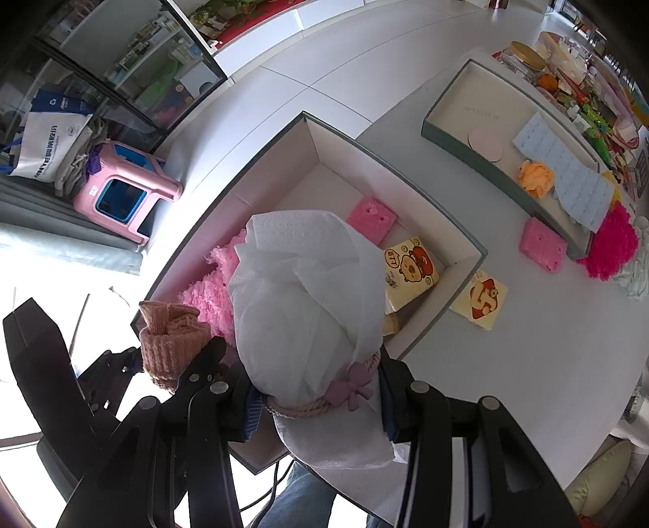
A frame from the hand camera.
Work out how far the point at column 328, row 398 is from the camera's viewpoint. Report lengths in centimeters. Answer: 8.1
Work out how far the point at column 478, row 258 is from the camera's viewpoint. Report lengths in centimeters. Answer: 16.3
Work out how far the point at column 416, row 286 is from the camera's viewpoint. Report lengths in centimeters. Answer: 21.9
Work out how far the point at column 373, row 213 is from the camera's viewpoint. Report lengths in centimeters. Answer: 24.9
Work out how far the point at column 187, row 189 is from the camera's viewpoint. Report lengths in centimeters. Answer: 99.2
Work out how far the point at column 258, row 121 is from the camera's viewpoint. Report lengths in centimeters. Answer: 95.0
